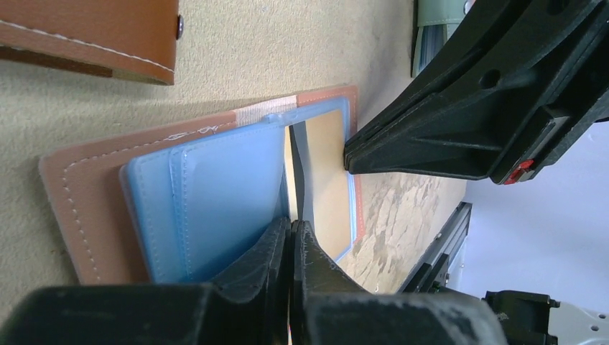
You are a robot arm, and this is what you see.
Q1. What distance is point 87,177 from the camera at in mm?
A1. 82

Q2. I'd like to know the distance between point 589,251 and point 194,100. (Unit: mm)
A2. 712

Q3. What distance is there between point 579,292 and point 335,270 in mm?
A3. 717

